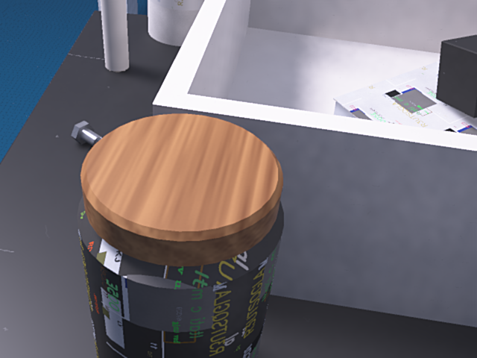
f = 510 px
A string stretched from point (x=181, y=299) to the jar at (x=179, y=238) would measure 0.9 inches.
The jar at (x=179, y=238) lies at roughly 5.9 inches from the camera.
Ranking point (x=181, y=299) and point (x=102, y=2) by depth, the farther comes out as point (x=102, y=2).
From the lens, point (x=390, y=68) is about 22.0 inches away.
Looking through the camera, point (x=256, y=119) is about 9.2 inches away.
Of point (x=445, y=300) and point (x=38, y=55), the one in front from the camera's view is point (x=445, y=300).
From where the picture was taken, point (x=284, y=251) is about 11.2 inches away.
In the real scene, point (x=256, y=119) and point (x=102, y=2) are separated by 11.6 inches, point to point.
